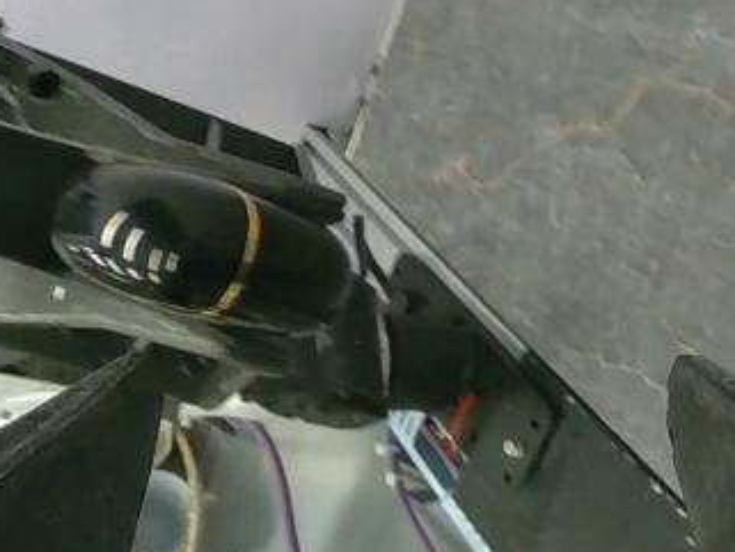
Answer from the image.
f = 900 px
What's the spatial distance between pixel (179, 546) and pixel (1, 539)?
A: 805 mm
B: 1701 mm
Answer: A: 805 mm
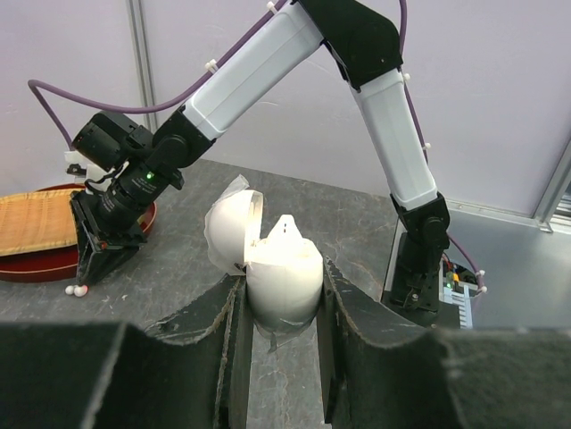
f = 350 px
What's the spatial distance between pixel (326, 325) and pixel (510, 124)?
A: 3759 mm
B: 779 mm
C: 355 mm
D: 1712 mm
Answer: B: 779 mm
